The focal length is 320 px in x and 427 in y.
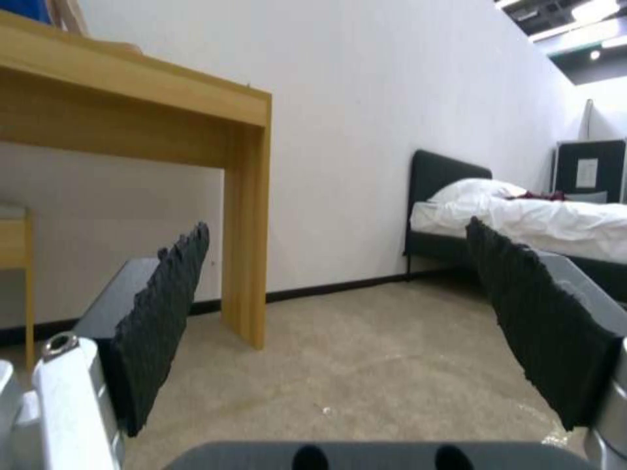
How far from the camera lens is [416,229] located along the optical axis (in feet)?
8.190

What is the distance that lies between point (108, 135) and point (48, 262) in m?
0.434

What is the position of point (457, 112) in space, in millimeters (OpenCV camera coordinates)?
(1284, -827, 2842)

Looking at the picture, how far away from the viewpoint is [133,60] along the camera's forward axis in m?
0.983

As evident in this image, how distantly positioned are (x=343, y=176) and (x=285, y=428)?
1.422 meters

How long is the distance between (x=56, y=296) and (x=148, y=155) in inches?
21.31

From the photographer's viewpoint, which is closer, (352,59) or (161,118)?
(161,118)

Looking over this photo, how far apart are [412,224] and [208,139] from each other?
1.671 meters

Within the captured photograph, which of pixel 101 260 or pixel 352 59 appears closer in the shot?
pixel 101 260

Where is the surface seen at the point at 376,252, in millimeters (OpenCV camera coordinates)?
(458, 91, 2340)

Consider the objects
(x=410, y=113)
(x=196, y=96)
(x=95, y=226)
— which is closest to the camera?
(x=196, y=96)

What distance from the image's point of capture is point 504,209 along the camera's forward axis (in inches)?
80.10

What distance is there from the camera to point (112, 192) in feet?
4.387

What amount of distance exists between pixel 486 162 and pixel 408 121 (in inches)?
51.86

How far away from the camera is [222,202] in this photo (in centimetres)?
162.3

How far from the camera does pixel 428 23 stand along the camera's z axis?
248.4cm

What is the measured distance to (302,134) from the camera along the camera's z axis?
1872 mm

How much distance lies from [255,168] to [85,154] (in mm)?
683

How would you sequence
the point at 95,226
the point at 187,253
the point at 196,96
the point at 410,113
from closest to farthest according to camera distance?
1. the point at 187,253
2. the point at 196,96
3. the point at 95,226
4. the point at 410,113

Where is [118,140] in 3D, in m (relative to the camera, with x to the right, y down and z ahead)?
(-0.768, -0.280, 1.247)

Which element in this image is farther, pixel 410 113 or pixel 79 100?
pixel 410 113

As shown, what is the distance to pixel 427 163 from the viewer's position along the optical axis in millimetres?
2571

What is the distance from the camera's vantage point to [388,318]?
172.5 centimetres
